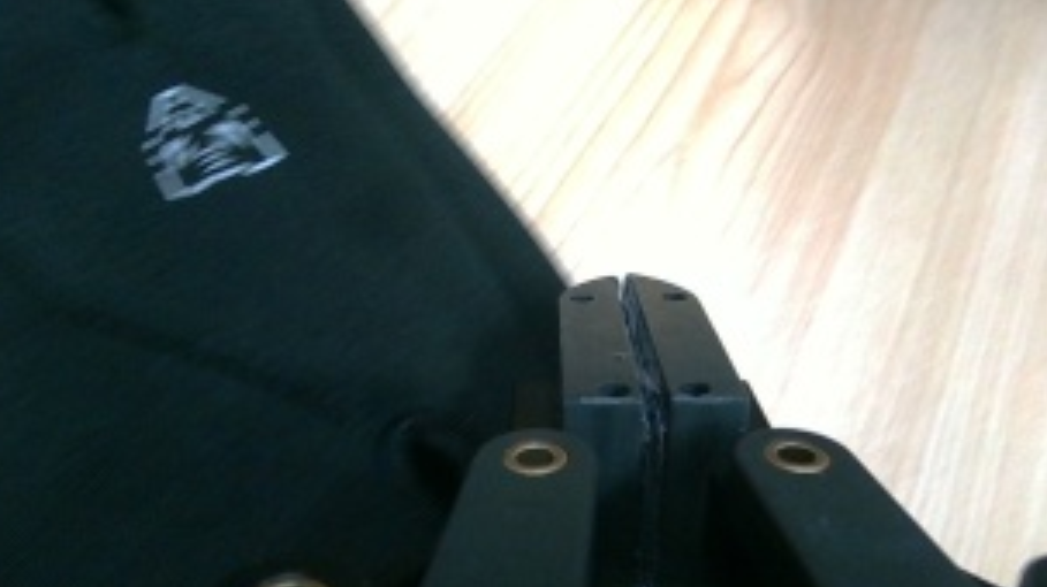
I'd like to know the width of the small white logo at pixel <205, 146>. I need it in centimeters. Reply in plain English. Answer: It's about 1.4 centimeters across.
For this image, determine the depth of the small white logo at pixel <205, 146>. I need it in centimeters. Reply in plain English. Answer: About 10.1 centimeters from the camera.
